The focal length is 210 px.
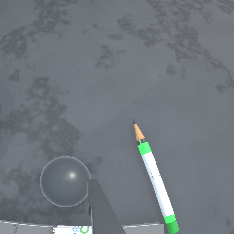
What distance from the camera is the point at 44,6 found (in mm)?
268

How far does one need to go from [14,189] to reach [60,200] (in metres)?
0.064

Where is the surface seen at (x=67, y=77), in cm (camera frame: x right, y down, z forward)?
(-5.4, -4.4, 22.5)

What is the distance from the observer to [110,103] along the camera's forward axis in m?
0.217

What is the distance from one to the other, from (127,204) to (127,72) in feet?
0.454

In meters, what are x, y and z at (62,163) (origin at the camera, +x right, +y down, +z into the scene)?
(-0.041, 0.036, 0.154)

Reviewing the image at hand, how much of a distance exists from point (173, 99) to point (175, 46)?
0.078m

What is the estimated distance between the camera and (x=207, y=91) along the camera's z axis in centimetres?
23.3

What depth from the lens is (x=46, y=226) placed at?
0.167 meters

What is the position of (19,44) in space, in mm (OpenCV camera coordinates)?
(-124, -95, 240)

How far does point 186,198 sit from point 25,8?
32.5 centimetres

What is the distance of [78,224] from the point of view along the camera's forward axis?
172mm

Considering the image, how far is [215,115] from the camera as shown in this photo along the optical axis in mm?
223

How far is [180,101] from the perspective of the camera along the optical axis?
225mm

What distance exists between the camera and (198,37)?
26.4 cm

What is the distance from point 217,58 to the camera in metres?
0.253
